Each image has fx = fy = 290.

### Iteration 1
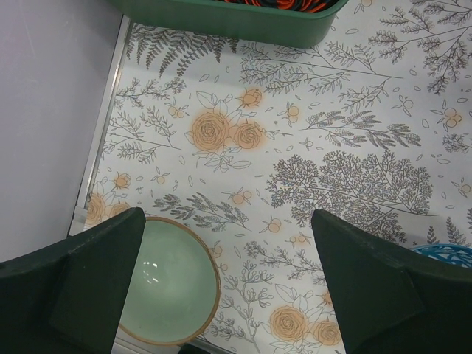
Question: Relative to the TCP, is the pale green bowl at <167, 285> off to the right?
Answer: Nope.


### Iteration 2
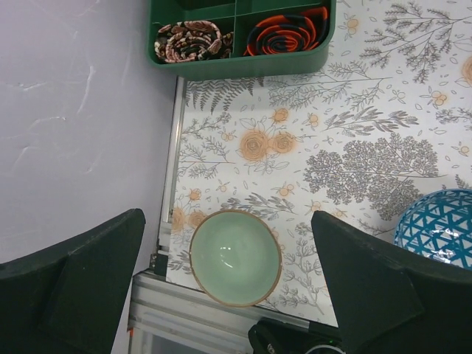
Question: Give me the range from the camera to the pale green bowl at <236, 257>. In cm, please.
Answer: 39.1 cm.

